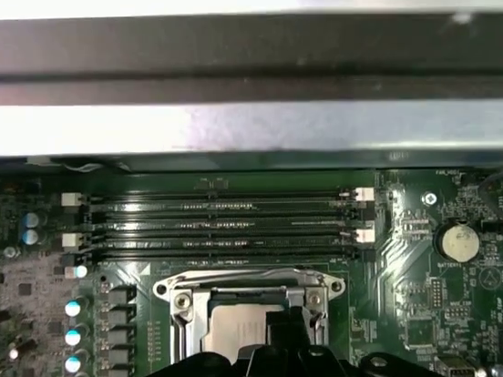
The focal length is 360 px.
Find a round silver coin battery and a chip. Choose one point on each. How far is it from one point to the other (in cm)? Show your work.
Round silver coin battery: pixel (456, 242), depth ≈ 19.0 cm
Chip: pixel (234, 336), depth ≈ 18.6 cm
Gap in the image plane ≈ 12.7 cm
Depth gap = 19.0 − 18.6 = 0.4 cm
Total distance = √(gap in the image plane² + depth gap²) = √(12.7² + 0.4²) = 12.7 cm
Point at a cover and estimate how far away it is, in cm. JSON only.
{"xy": [249, 287], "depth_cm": 19.2}
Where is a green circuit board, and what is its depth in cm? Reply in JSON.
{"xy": [412, 328], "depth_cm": 19.4}
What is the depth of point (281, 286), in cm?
19.1
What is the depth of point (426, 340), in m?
0.194
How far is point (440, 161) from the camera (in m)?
0.187
